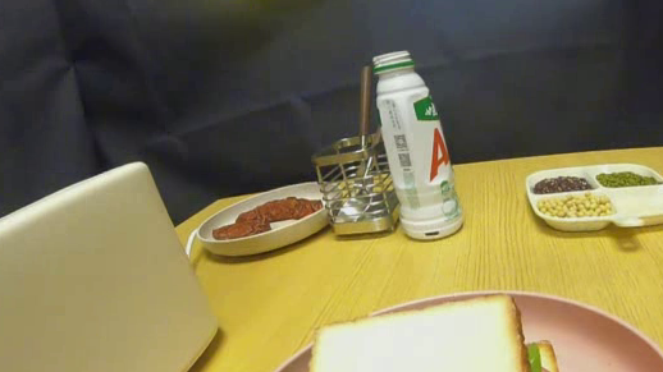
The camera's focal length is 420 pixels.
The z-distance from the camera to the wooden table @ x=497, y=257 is 0.350 m.
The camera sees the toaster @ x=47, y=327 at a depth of 0.179 m.
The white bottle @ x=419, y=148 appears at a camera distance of 0.396 m.
